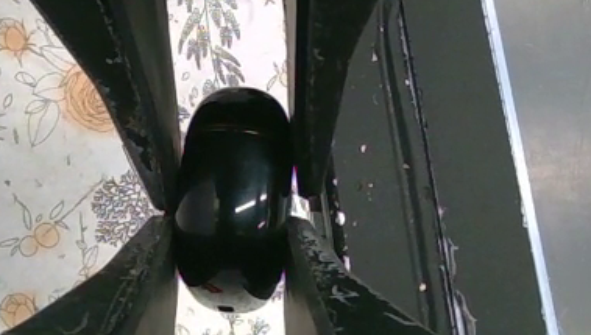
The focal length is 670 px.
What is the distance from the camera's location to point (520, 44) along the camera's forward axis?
44.1cm

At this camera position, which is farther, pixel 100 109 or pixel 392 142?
pixel 392 142

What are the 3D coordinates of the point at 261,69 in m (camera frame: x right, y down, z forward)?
(-0.020, -0.056, 0.379)

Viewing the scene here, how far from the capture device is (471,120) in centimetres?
41.6

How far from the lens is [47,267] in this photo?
0.320 metres

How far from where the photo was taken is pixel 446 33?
0.422 m

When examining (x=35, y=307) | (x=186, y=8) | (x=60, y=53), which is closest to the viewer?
(x=35, y=307)

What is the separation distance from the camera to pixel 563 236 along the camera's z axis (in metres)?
0.424

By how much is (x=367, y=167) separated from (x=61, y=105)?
17.2 centimetres

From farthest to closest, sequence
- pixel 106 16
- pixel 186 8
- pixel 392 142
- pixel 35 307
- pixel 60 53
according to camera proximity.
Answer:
1. pixel 392 142
2. pixel 186 8
3. pixel 60 53
4. pixel 35 307
5. pixel 106 16

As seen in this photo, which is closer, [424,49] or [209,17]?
[209,17]

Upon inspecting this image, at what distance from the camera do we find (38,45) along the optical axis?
1.108 ft

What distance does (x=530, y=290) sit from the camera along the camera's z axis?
1.335 feet

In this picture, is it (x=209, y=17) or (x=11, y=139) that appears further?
(x=209, y=17)

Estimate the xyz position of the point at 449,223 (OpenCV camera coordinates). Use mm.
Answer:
(88, 32, 398)

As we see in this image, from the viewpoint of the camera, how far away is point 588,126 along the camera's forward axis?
1.467 ft

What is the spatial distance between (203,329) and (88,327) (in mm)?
266

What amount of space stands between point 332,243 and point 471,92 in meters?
0.132

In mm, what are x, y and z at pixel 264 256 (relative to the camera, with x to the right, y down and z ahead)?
(-6, 17, 129)

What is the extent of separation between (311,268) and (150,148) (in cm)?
3.6

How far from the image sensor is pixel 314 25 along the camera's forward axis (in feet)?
0.335

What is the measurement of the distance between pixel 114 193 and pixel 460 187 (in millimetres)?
201

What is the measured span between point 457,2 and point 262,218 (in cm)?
34.1
